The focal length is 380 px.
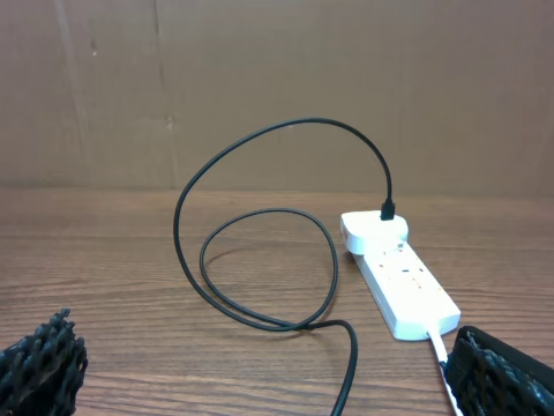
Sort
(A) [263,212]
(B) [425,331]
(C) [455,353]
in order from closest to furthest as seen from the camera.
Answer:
(C) [455,353] → (B) [425,331] → (A) [263,212]

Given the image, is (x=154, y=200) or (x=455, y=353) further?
(x=154, y=200)

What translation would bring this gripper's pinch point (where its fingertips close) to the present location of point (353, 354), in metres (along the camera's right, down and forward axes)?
(0.062, 0.081, 0.202)

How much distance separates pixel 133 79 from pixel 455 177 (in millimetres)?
532

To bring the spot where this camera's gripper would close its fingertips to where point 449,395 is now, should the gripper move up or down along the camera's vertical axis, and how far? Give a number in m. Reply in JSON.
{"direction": "down", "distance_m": 0.108}

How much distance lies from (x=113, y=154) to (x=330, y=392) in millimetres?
506

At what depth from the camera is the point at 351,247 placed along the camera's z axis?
1.392 ft

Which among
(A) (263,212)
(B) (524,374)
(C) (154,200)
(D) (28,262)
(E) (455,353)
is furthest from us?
(C) (154,200)

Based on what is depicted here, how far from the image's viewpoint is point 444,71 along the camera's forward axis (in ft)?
1.783

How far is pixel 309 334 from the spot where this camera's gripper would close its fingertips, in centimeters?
26.2

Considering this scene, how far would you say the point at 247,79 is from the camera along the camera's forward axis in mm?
556

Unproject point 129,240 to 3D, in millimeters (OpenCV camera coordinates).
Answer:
(-192, 43, 485)

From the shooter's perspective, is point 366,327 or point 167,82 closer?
point 366,327

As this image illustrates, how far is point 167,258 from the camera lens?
450 mm

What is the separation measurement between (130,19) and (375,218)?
43.5 cm

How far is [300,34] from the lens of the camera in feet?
1.731

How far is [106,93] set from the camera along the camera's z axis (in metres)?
0.570

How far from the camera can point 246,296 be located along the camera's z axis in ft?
1.279

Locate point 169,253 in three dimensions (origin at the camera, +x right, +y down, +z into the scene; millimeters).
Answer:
(-132, 56, 458)

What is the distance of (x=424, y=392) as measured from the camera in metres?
0.289

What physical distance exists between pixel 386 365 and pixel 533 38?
500mm

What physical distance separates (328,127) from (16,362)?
55.4 cm

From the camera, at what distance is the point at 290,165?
0.615 m

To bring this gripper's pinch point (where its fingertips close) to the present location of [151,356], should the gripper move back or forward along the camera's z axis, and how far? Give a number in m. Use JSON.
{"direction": "forward", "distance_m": 0.222}

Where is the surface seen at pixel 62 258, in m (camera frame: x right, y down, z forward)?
(-0.259, 0.061, 0.448)

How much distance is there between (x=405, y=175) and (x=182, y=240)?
14.58 inches
